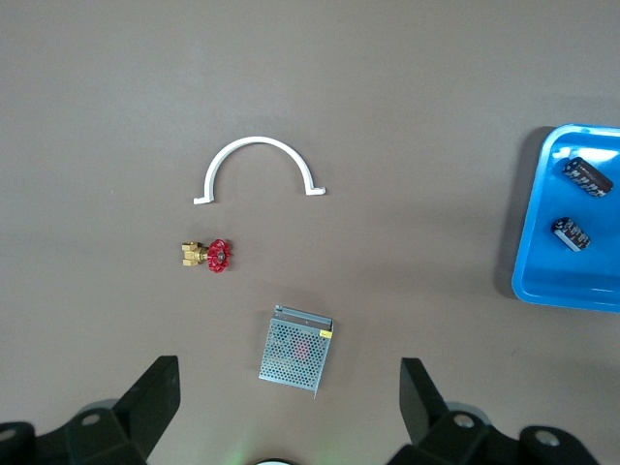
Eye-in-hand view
Seen from the camera, does reaching the electrolytic capacitor at <579, 171> from its right put the hand between the white curved plastic clip at <209, 179> and the electrolytic capacitor at <579, 171>?
No.

Moving sideways at a steady speed, the white curved plastic clip at <209, 179> would exit the picture slowest by heading which way, left or right?
Right.

For someone facing the lens head-on, which arm, right or left, would have to reach across their body to touch the tray at <554, 275>?
Right.

